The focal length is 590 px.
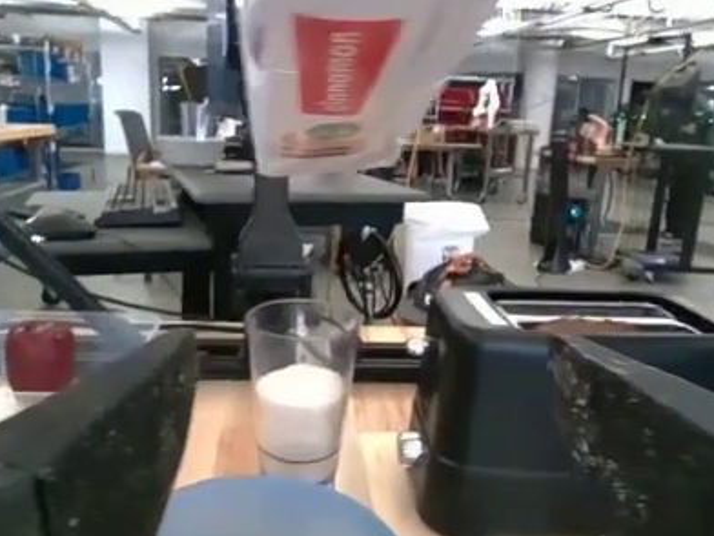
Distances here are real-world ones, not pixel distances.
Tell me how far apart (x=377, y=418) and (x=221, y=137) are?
3.782 feet

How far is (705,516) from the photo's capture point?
7.2cm

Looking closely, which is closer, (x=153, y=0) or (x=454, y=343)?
(x=454, y=343)

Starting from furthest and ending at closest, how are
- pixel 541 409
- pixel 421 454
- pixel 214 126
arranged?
pixel 214 126, pixel 421 454, pixel 541 409

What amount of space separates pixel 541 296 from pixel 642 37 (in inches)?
209.32

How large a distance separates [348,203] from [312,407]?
910 millimetres

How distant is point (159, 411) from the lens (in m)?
0.09

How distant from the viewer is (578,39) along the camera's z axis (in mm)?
5117

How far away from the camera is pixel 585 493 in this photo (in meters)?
0.43

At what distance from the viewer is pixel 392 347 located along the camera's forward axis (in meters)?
0.77

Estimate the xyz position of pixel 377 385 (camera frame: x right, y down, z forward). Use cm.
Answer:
(2.3, 13.7, 69.7)

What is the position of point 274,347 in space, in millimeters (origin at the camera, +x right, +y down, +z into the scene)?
(-61, 58, 430)

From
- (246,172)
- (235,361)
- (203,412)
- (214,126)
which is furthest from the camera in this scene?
(214,126)

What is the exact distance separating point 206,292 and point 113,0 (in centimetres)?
423.3

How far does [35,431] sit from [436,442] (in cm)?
40.1

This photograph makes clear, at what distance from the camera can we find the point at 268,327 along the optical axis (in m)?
0.46

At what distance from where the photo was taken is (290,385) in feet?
1.42

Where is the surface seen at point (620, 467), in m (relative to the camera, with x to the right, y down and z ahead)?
(0.038, 0.029, 0.087)

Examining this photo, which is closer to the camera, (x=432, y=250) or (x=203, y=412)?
(x=203, y=412)

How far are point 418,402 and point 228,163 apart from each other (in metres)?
1.13

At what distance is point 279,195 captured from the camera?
0.64 m

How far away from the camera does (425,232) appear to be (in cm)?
321.7

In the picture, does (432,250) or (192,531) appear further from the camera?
(432,250)
